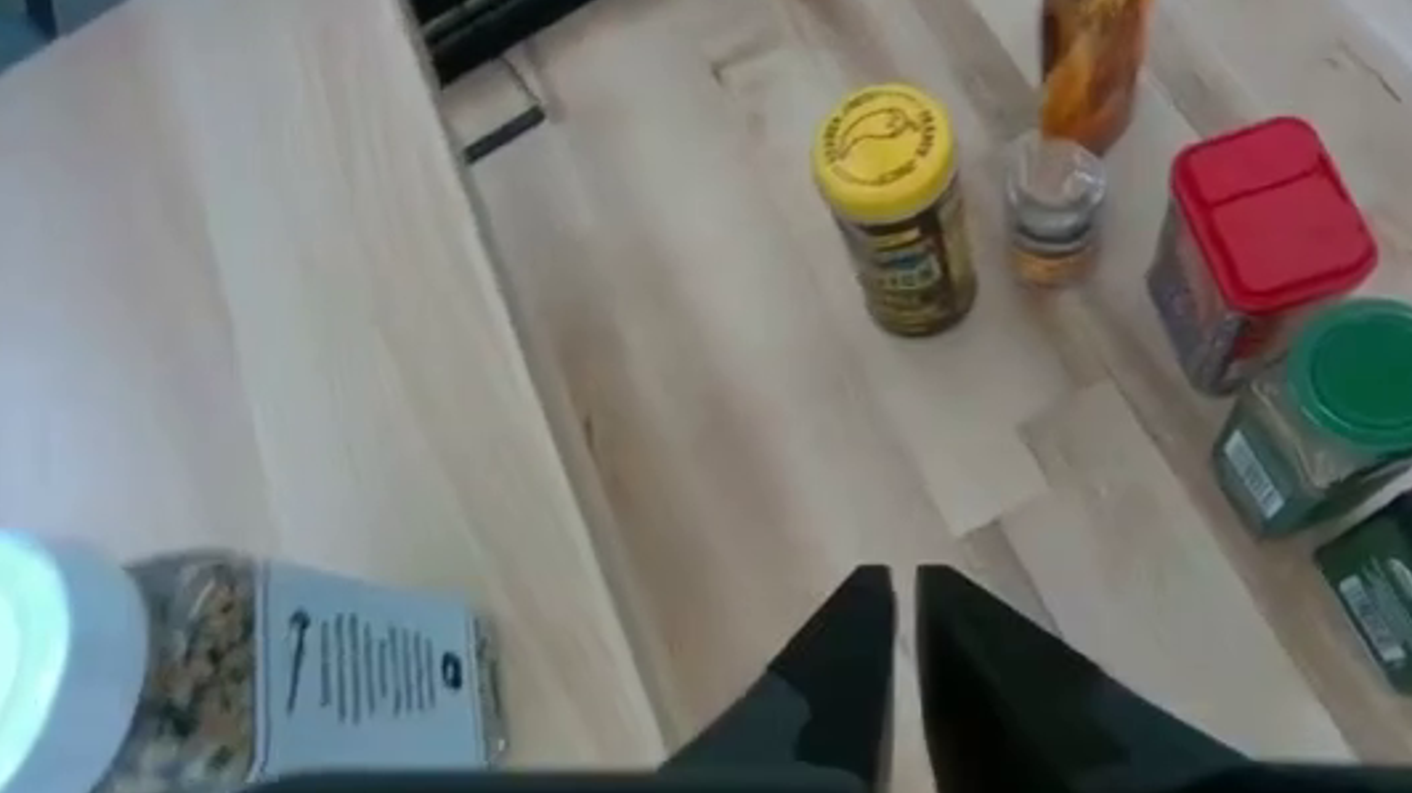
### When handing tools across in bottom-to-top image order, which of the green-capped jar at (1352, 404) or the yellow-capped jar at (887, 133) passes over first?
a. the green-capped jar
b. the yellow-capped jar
a

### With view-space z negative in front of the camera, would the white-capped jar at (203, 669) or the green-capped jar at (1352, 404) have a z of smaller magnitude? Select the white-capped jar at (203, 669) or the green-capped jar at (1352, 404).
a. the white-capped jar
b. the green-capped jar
a

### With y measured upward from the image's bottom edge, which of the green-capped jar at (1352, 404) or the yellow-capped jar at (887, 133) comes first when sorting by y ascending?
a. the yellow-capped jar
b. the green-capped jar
b

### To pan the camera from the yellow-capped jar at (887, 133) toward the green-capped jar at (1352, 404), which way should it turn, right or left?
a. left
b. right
b

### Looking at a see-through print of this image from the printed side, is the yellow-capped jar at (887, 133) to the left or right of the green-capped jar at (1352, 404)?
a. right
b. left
b

